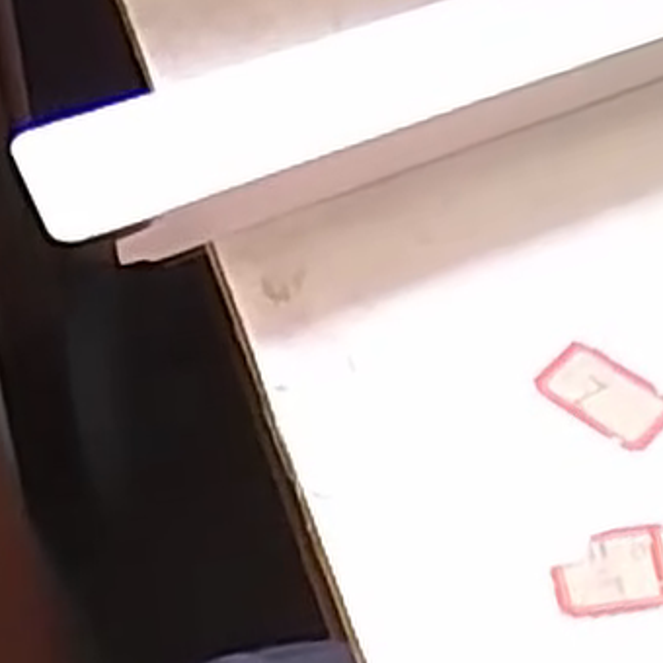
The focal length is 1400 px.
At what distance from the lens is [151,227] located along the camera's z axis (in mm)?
409

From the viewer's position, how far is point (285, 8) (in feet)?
1.620

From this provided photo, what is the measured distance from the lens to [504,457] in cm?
36.9

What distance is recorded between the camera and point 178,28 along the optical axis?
493mm

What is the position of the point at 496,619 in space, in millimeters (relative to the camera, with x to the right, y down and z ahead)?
(40, 69, 341)

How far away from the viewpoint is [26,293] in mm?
1067

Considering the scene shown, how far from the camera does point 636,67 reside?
17.60 inches

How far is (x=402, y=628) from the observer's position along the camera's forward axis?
13.46 inches

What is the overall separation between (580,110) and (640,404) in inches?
4.53

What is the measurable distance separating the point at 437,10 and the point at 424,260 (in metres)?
0.094

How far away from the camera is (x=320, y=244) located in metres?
0.425

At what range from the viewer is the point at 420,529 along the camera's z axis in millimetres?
359

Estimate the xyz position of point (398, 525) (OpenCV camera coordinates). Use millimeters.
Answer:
(17, 49, 360)

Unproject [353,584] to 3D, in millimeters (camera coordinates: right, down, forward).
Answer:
(6, 62, 352)

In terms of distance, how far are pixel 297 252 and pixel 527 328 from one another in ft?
0.243

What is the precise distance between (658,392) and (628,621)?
0.069 meters
